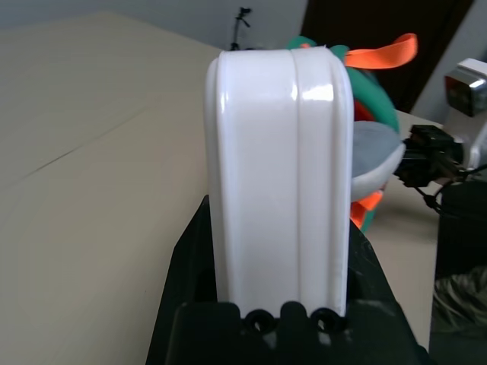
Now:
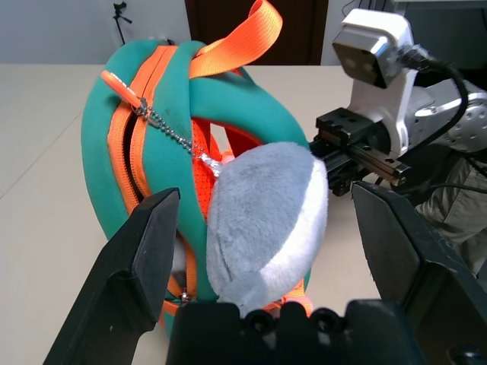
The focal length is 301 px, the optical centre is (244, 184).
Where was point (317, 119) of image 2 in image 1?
[413, 125]
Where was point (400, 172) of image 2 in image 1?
[465, 177]
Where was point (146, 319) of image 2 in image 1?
on the gripper
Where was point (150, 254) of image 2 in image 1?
on the gripper
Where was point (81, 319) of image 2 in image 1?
on the gripper
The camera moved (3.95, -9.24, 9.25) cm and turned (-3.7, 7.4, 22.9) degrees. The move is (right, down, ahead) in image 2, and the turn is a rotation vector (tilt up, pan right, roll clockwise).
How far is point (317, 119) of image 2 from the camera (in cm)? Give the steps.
Match in image 1: (413, 125)
Lens distortion: small
Corrected for the turn = (413, 125) rotated by (3.7, -7.4, -22.9) degrees = (331, 57)
Disparity in y = 57 − 119 = -62 px
Pixels from centre = 57 − 184 = -127 px
Depth = (focal length × move down − pixels from centre × move ahead) / disparity = (301 × (-9.24) − (-127) × 9.25) / (-62) = (-2781.24 − (-1174.75)) / (-62) = -1606.49 / (-62) = 25.9 cm
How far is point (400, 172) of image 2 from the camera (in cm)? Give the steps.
Match in image 1: (465, 177)
Lens distortion: small
Corrected for the turn = (465, 177) rotated by (3.7, -7.4, -22.9) degrees = (391, 87)
Disparity in y = 87 − 172 = -85 px
Pixels from centre = 87 − 184 = -97 px
Depth = (focal length × move down − pixels from centre × move ahead) / disparity = (301 × (-9.24) − (-97) × 9.25) / (-85) = (-2781.24 − (-897.25)) / (-85) = -1883.99 / (-85) = 22.2 cm
